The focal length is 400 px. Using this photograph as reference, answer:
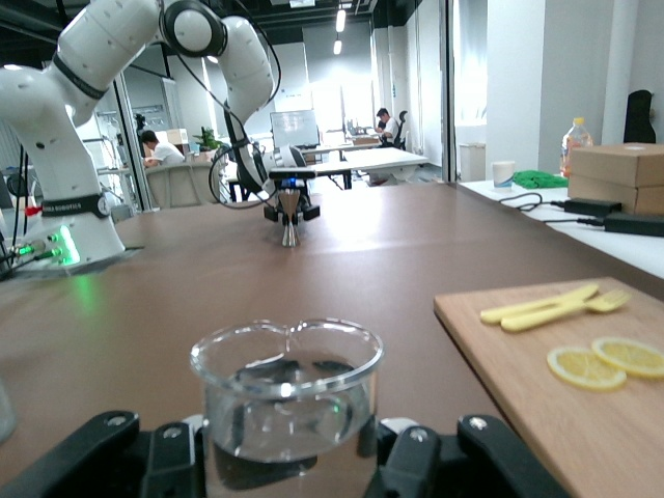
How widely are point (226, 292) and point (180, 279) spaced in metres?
0.132

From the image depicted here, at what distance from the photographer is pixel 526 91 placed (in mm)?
2672

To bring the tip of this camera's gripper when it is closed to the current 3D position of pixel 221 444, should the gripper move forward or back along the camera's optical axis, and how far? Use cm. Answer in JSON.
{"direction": "back", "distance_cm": 5.4}

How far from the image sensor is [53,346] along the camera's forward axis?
0.520m

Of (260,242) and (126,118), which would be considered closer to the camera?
(260,242)

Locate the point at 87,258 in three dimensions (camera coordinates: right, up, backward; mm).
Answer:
(-527, -17, -851)

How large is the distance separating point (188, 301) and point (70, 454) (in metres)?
0.558

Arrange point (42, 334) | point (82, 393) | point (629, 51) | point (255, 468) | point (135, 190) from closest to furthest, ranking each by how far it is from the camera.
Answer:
point (255, 468) → point (82, 393) → point (42, 334) → point (135, 190) → point (629, 51)

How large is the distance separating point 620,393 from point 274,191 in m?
0.771

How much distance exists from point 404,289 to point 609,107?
256.7 cm

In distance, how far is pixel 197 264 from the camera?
80.6cm

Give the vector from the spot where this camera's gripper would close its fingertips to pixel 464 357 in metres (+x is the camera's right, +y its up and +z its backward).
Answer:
(0.144, -0.050, -0.247)

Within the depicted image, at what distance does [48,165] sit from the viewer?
0.792 m

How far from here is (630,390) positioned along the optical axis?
31.3 centimetres

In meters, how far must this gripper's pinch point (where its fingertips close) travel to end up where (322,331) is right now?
0.027

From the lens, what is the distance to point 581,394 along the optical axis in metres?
0.313

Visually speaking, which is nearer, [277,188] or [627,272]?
[627,272]

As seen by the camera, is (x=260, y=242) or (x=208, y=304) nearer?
(x=208, y=304)

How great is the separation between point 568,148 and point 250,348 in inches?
58.92

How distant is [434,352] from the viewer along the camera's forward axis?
42.5 cm

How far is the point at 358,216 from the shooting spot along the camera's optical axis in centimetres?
109.7

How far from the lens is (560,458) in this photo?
259 mm

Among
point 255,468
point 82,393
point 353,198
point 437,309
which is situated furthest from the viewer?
point 353,198

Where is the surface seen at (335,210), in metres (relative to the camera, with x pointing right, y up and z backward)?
(0.003, 0.122, -1.207)

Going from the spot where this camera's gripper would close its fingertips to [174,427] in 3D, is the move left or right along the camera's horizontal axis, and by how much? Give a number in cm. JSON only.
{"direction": "left", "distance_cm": 3.4}

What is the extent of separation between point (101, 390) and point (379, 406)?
0.942ft

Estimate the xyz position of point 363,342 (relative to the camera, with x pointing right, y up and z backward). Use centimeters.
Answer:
(1.1, -3.6, -15.8)
